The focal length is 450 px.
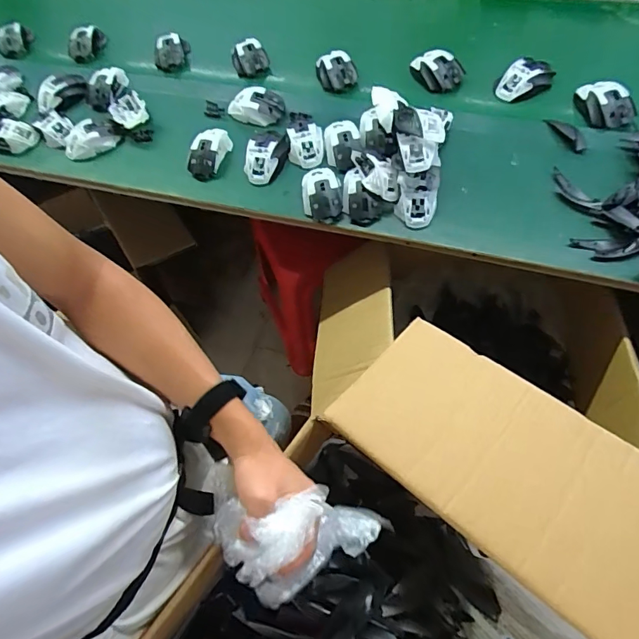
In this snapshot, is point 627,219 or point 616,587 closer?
point 616,587

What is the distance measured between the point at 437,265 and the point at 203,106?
0.584 meters

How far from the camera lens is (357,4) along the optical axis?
109.1 centimetres

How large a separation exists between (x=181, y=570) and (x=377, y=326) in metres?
0.486

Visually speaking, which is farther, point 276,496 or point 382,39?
point 382,39

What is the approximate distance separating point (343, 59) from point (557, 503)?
85.6cm

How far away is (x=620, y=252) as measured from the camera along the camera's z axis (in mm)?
689

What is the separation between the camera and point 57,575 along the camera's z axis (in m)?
0.293

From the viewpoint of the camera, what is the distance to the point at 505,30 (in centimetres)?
101.4

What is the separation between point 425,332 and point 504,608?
0.316 meters

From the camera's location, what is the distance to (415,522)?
54.9cm

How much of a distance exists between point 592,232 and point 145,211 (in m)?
1.021

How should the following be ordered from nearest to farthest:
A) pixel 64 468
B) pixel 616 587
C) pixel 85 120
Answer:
pixel 64 468
pixel 616 587
pixel 85 120

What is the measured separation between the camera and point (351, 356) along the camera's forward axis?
83.1 cm

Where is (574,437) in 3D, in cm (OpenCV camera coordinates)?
(25.8, 12.0, 45.8)

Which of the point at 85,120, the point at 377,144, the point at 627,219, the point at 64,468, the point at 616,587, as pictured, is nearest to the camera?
the point at 64,468

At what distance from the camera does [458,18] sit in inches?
41.16

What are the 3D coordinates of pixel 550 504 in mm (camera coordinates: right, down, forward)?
(216, 172, 422)

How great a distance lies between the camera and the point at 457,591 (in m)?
0.510

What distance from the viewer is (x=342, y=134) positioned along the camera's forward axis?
0.810m

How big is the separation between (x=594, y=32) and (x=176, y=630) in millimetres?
1293

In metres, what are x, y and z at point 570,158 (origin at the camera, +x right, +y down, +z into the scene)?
(0.433, -0.279, 0.781)
